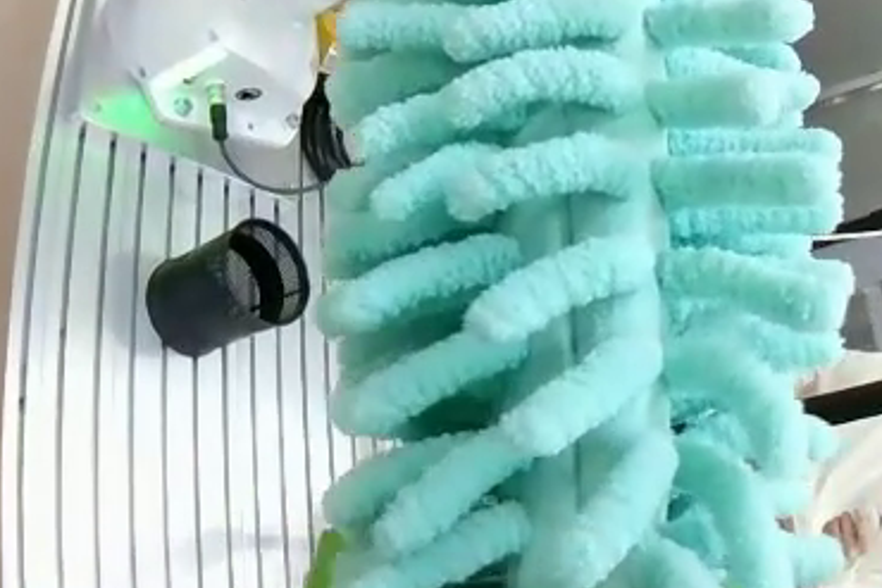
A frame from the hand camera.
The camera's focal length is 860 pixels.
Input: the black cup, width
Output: About 0.076 m, judging by the image.
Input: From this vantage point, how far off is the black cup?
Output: Roughly 0.626 m.
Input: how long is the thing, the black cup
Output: 0.125 m end to end.
